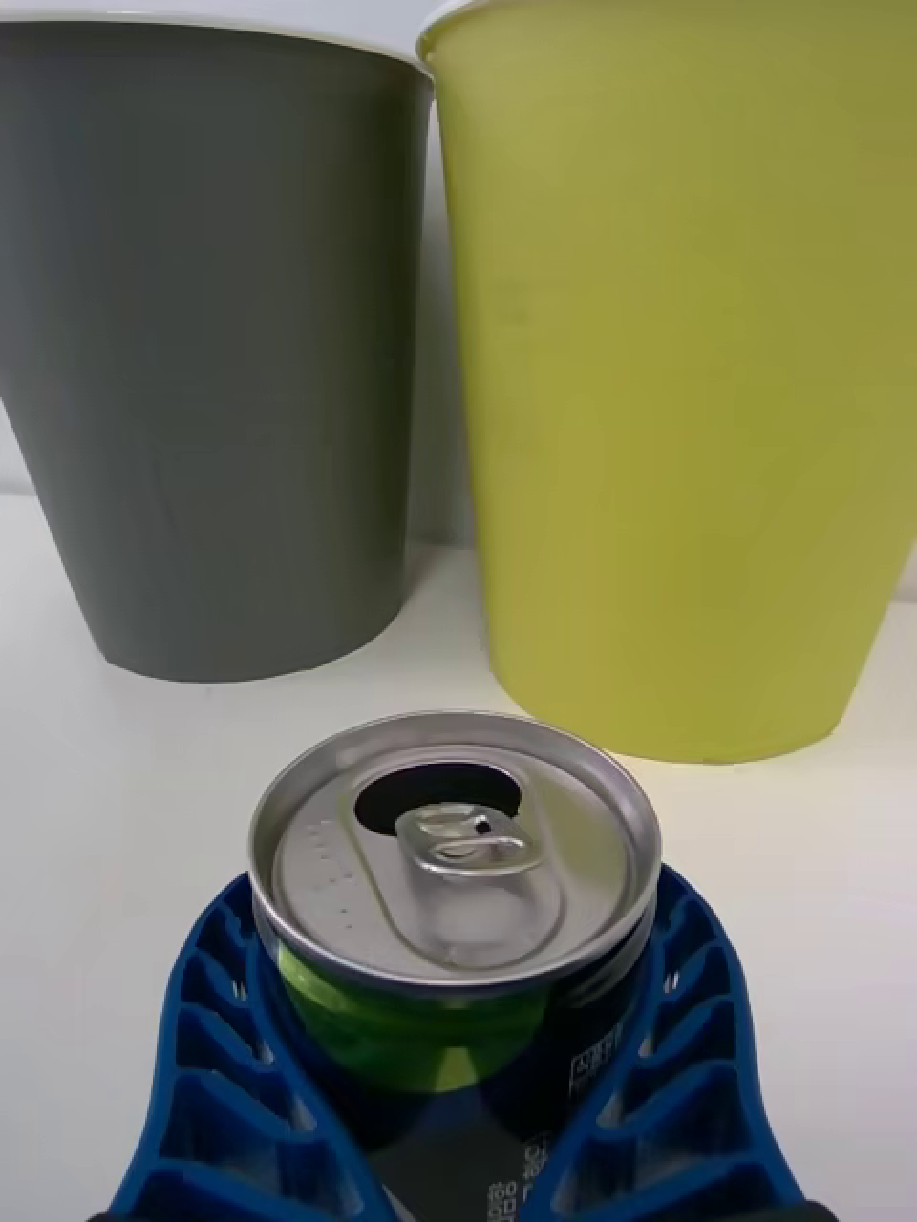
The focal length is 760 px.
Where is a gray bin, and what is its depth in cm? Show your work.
Location: (209, 302)
Opposite edges: (179, 679), (217, 29)
Size in the image = √((217 − 179)² + (679 − 29)²) = 651 px
True size ≈ 23.2 cm
Distance = focal length × true size / size in the image = 760 × 23.2 / 651 = 27.1 cm
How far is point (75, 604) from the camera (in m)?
0.400
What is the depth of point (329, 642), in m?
0.342
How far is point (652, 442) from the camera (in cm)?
22.0
